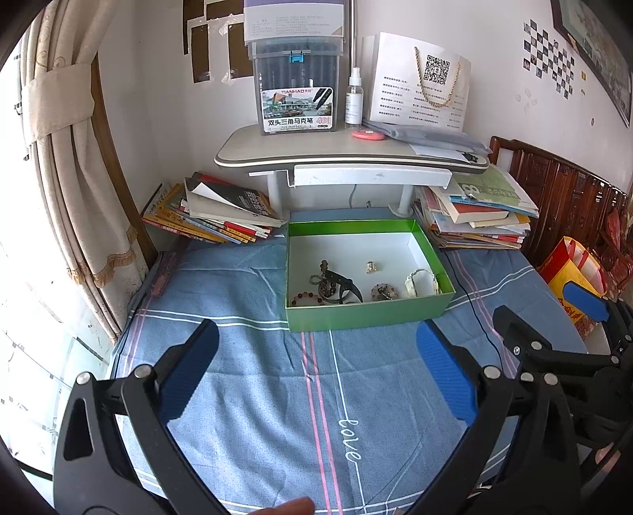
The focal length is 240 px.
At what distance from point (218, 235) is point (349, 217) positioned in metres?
0.34

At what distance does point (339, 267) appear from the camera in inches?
19.21

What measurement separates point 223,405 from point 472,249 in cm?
60.9

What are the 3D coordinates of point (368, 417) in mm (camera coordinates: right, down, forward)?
(73, 230, 276)

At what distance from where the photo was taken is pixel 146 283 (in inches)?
16.68

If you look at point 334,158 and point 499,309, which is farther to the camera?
point 334,158

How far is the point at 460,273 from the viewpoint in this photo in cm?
46.5

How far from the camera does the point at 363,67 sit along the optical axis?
0.41m

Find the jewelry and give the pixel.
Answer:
(340,283)

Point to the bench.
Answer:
(253, 356)

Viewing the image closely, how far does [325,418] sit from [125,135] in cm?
63.8

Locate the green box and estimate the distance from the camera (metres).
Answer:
[367, 312], 0.355 metres

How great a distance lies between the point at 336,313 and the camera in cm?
35.0

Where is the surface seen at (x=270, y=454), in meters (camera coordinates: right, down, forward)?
(-0.060, 0.267, 0.233)

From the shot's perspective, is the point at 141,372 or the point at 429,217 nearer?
the point at 141,372

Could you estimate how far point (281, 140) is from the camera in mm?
368

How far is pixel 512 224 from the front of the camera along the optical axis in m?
0.46

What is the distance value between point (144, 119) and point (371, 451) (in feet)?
2.56

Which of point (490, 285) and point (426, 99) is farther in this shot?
point (490, 285)

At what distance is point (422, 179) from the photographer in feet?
1.08
